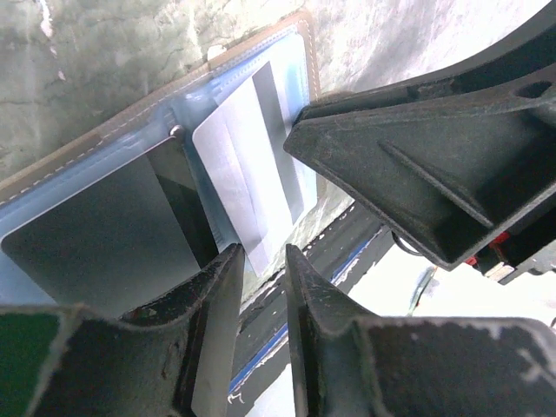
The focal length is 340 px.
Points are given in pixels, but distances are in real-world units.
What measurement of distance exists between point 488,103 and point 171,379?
0.364ft

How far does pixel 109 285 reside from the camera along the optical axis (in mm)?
108

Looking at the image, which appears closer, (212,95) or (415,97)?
(212,95)

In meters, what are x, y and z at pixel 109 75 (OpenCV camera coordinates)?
(-0.046, -0.038, 0.094)

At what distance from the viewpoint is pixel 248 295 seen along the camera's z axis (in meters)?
0.199

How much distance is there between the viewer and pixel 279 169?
15.7cm

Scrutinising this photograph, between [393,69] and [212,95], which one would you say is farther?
[393,69]

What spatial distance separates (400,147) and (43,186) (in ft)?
0.368

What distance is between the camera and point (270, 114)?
5.47 inches

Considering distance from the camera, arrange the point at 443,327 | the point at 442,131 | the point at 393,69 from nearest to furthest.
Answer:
the point at 443,327
the point at 442,131
the point at 393,69

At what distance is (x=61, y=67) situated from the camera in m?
0.084

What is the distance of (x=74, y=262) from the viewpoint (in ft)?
0.315

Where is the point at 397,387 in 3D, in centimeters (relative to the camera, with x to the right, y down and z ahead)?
(1.1, 1.6, 3.1)

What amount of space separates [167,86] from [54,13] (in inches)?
1.33

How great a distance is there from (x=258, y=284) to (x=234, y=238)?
6.0cm

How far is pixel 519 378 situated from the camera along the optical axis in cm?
3.1

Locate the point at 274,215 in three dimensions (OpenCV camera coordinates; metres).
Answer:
(-0.002, 0.002, 0.167)

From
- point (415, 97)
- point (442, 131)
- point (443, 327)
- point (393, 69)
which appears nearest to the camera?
point (443, 327)

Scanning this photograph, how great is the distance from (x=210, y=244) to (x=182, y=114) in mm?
56

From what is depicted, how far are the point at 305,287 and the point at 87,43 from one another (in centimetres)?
8.5

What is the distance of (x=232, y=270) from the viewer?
0.359ft

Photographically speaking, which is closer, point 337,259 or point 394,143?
point 394,143

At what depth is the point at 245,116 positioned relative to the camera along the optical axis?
0.128 meters
